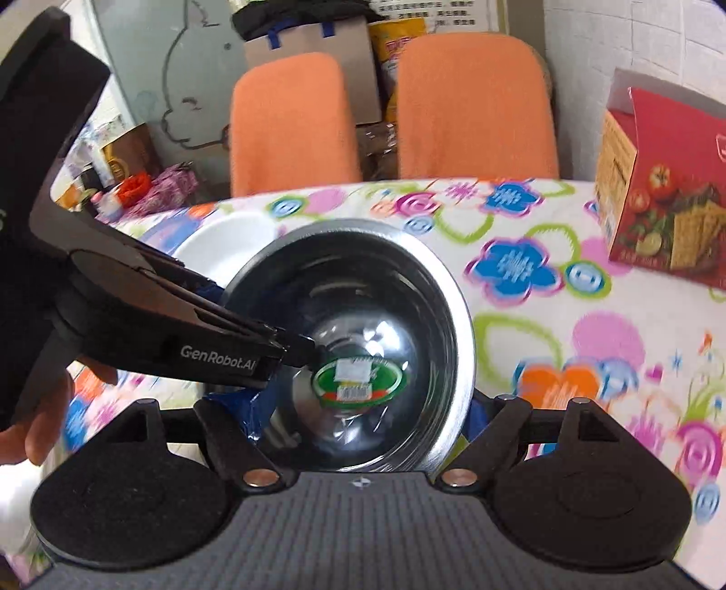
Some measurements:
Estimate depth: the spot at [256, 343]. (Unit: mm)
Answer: 107 millimeters
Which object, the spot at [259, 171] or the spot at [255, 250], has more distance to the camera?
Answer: the spot at [259, 171]
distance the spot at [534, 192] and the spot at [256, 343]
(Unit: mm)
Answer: 343 millimeters
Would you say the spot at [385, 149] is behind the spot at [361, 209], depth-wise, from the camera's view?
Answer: yes
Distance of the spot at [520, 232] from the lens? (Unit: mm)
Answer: 289 millimeters
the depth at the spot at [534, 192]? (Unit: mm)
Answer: 329 millimeters
